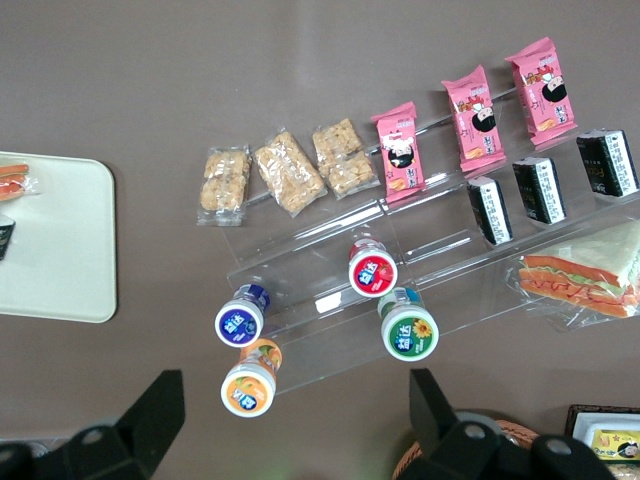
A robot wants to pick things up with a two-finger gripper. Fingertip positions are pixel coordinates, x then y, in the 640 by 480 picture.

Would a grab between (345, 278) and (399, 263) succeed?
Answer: Yes

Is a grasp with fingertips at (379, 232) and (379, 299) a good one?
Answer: Yes

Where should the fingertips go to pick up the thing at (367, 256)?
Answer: [[341, 275], [401, 258]]

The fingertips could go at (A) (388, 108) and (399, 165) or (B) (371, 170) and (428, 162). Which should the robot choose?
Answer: B

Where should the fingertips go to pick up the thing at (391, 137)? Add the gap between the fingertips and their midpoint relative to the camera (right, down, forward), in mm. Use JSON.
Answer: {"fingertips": [[373, 161], [421, 151]], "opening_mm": 67, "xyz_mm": [102, -118, 538]}

